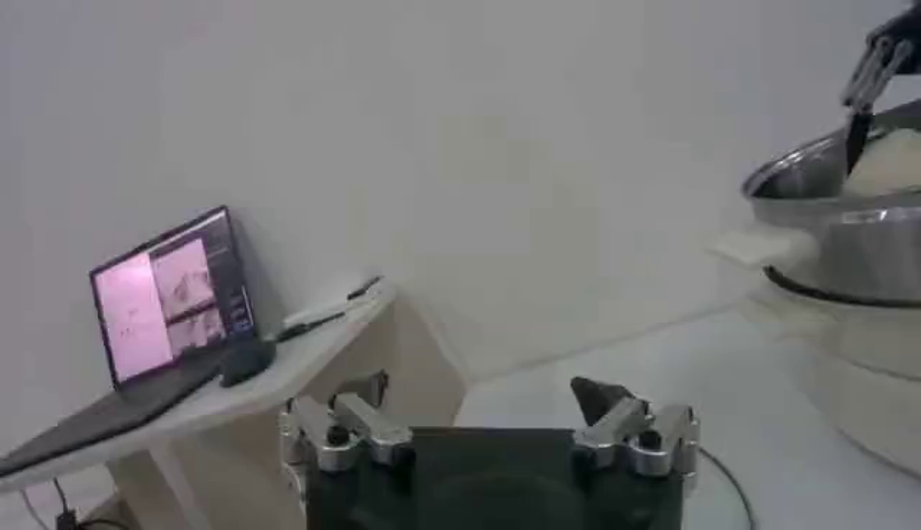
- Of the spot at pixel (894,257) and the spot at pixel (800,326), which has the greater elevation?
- the spot at pixel (894,257)
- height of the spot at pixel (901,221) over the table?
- 21 cm
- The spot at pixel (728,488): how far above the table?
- 0 cm
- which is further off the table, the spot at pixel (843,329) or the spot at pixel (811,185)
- the spot at pixel (811,185)
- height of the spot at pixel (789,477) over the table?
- 0 cm
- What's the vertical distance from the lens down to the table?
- 33 cm
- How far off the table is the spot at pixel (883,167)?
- 19 cm
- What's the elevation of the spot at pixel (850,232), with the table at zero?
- 20 cm
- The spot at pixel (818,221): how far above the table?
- 21 cm
